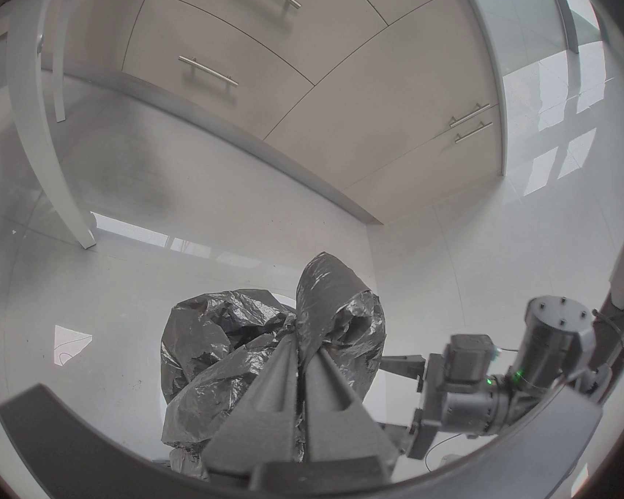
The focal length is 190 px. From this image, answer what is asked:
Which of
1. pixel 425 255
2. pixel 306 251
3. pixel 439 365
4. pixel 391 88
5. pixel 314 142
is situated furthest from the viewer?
pixel 425 255

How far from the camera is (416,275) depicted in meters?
0.851

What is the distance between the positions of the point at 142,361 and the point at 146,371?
0.022 metres

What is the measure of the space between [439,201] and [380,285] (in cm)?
52.0

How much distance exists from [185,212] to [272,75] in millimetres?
393

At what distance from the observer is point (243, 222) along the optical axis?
51.7 centimetres

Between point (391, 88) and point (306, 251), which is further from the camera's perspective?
point (306, 251)

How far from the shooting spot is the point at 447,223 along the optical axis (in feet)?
2.579

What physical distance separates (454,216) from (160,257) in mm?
1096

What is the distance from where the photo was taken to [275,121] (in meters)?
0.456

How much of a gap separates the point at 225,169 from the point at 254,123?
0.166 meters

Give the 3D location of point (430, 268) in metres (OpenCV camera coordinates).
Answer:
(0.554, 0.090, 0.809)

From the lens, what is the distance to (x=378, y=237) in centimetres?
105.7

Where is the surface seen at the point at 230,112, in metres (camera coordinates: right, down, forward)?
(-0.215, -0.370, 0.408)

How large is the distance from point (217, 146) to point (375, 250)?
3.006 feet

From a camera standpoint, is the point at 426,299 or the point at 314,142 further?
the point at 426,299

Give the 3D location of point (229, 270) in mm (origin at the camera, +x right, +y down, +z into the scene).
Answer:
(-205, 54, 447)

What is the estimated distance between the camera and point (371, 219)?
3.641ft

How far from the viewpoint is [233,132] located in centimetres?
52.8

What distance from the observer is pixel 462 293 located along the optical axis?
68.1cm

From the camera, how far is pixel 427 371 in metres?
0.140

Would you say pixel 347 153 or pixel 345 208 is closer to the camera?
pixel 347 153

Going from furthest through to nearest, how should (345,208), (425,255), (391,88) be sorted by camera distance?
(345,208) → (425,255) → (391,88)
